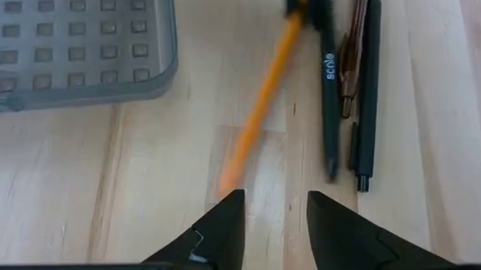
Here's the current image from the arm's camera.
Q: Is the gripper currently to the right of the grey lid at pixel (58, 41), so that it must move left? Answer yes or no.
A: yes
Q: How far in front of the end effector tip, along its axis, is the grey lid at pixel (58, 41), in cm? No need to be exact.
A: 8
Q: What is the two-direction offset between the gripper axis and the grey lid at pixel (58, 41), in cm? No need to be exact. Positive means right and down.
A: -12, -6
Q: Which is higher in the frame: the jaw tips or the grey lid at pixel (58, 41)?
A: the grey lid at pixel (58, 41)
